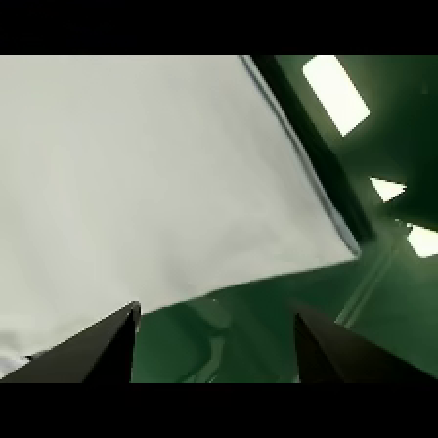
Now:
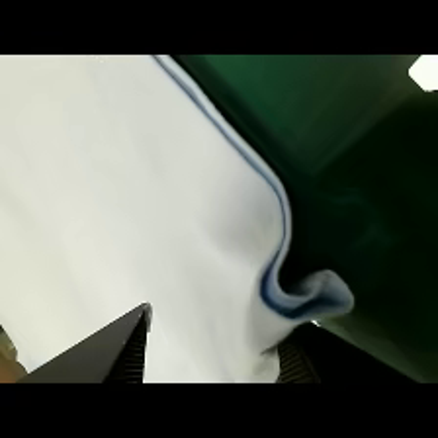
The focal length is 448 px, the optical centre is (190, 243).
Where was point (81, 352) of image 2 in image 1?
on the gripper
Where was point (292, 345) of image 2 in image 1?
on the gripper
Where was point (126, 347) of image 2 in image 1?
on the gripper
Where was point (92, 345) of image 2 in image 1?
on the gripper
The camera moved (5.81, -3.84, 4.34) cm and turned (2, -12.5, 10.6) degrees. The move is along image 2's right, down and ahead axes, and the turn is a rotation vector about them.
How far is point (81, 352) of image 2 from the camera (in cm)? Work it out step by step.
In image 1: it moves with the camera, so can't triangulate
Estimated depth ≈ 12.0 cm
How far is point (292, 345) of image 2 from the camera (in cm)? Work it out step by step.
In image 1: it moves with the camera, so can't triangulate
Estimated depth ≈ 14.2 cm
